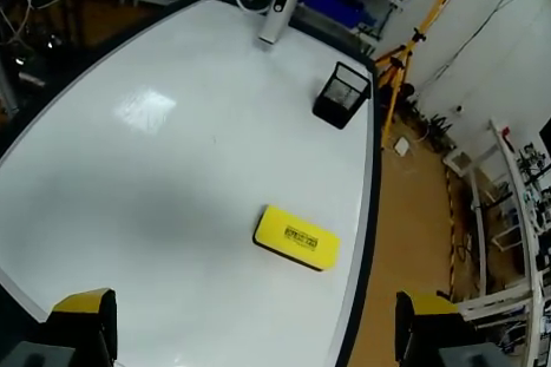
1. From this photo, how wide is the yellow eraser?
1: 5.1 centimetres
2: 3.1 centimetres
1: 5.1 centimetres
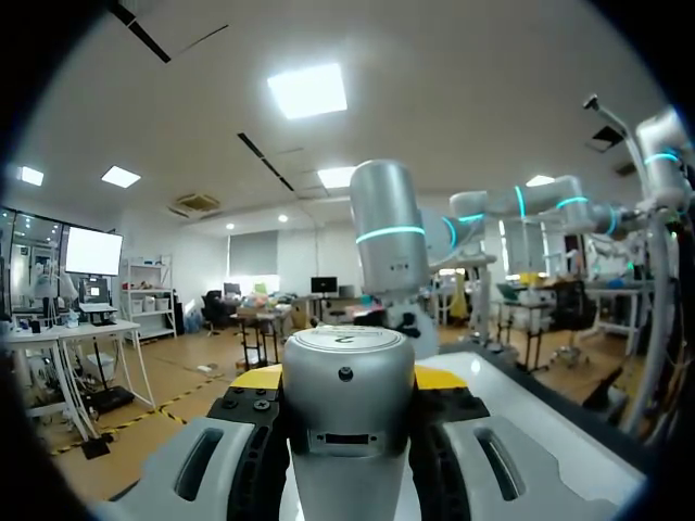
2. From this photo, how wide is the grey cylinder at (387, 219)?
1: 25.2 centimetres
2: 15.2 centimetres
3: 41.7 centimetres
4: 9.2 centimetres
4: 9.2 centimetres
